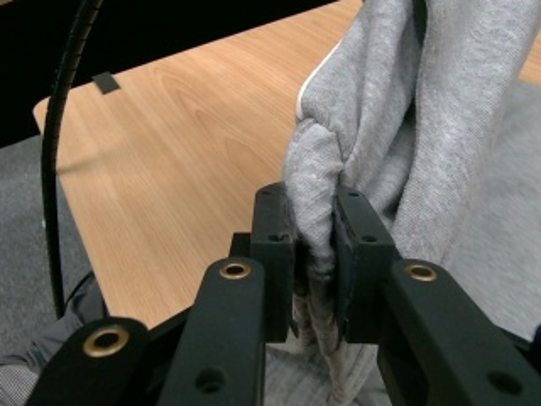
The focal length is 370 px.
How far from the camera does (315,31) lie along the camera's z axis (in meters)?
0.481

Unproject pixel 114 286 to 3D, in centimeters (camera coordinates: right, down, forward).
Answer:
(-10.0, 5.4, 23.6)

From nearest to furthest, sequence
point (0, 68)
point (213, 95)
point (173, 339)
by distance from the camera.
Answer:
1. point (173, 339)
2. point (213, 95)
3. point (0, 68)

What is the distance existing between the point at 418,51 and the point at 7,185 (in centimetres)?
150.6

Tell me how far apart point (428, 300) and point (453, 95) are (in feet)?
0.292

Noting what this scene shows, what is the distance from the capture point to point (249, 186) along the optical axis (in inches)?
11.43

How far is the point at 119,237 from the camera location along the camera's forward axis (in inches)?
10.37

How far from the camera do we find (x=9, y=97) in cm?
124.8

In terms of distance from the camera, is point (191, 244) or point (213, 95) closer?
point (191, 244)

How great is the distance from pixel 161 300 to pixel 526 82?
374 mm

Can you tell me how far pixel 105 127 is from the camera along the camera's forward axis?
358 millimetres

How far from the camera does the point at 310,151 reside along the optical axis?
0.109m

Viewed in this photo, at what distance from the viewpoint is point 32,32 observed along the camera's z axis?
1.155 metres

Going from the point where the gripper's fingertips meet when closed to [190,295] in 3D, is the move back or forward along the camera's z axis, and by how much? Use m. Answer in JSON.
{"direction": "forward", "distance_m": 0.116}

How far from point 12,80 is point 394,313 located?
1.509 m

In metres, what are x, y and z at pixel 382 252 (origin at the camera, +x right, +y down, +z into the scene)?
(0.023, 0.010, 0.076)

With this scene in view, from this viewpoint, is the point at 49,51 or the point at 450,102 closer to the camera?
the point at 450,102

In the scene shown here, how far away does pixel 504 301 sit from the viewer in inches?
8.21

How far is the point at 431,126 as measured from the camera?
0.121 metres

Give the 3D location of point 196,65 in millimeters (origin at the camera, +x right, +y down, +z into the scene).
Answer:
(-87, -164, 437)

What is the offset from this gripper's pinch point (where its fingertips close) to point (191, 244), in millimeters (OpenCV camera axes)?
(-65, 22, 143)

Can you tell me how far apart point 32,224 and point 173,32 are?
0.772 m

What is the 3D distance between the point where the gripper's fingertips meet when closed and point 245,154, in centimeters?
21.3

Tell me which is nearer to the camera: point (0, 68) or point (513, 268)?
point (513, 268)

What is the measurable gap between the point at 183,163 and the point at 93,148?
92 mm

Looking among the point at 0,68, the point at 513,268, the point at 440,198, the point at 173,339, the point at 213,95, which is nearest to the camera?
the point at 173,339

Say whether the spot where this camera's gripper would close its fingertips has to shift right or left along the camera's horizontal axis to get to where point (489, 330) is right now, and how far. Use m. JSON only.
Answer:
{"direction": "right", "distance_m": 0.023}
